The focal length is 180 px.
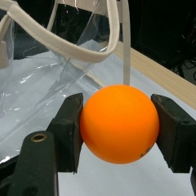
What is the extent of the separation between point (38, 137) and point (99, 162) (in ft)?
0.617

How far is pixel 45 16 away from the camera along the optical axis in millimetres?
348

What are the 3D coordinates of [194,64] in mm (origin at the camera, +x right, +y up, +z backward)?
(902, 318, -1637)

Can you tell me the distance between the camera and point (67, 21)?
372 mm

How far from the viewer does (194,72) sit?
1.542 meters

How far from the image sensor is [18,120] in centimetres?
29.4

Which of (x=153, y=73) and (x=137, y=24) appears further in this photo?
(x=137, y=24)

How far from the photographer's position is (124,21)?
0.759 ft

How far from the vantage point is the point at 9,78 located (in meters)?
0.372

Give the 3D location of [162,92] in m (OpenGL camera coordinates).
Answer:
(0.130, 0.011, -0.356)

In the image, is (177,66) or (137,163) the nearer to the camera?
(137,163)

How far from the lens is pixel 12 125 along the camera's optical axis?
0.286 m

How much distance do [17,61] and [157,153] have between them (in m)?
0.363

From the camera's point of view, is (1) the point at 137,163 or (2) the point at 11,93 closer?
(1) the point at 137,163

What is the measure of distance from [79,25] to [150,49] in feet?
4.361

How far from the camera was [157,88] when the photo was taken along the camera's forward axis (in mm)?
365

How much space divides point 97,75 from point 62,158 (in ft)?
1.069
